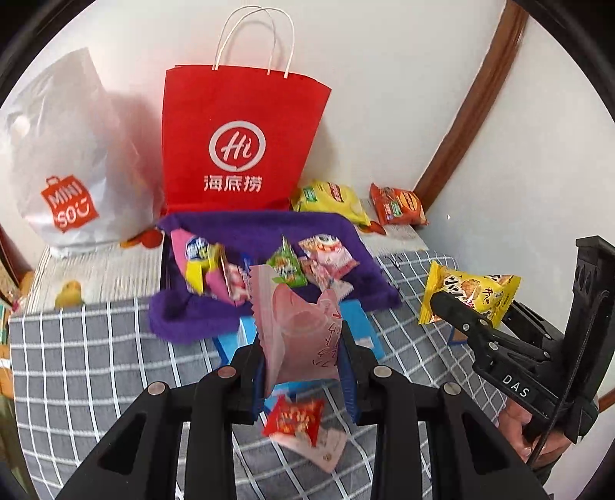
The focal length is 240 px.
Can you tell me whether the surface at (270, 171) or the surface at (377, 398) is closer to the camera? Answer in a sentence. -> Measured from the camera, the closer of the surface at (270, 171) and the surface at (377, 398) is the surface at (377, 398).
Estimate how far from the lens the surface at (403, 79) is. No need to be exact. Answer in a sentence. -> The z-distance from the camera to the surface at (403, 79) is 0.36 metres.
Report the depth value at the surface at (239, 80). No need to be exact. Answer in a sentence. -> The scene depth at the surface at (239, 80) is 0.22 metres.
